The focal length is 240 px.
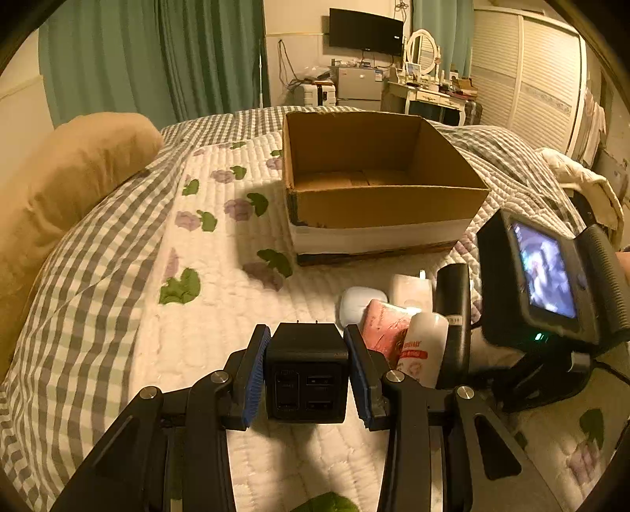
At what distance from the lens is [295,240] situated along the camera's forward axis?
0.779ft

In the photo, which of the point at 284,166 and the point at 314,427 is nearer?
the point at 314,427

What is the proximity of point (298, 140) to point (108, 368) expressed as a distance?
34.6 centimetres

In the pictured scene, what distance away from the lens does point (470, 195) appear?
0.20 metres

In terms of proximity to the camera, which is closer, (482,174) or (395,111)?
(482,174)

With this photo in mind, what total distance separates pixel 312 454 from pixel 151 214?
26.6cm

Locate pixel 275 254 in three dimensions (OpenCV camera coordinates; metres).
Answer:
(-0.034, -0.017, 0.275)

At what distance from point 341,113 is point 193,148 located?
321 millimetres

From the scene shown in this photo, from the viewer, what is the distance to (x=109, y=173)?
19.6 centimetres

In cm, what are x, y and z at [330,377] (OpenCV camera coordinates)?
(1.0, 4.5, 9.4)

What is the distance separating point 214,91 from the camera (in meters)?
1.69

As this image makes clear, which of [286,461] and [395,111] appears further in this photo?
[395,111]

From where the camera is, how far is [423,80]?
61.61 inches

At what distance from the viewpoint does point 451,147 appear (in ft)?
0.81

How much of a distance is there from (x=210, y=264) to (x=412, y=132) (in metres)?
0.35

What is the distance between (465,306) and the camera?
0.19 metres

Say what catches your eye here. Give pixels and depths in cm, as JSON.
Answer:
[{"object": "bed", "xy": [118, 276], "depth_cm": 14.4}, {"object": "single empty box", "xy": [378, 205], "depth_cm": 20.2}]

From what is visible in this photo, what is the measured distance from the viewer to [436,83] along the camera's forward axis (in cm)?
157.6
